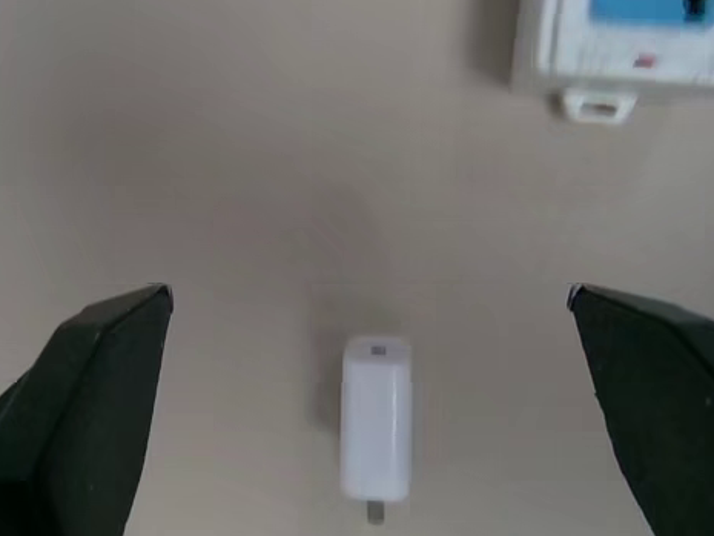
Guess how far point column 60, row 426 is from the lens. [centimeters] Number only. 6.0
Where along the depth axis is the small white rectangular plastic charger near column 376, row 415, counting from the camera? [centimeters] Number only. 18.4
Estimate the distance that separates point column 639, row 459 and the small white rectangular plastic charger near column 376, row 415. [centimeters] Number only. 10.4
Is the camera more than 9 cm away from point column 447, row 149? Yes.
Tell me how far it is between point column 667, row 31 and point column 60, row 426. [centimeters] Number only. 17.0
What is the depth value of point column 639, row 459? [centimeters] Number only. 8.8
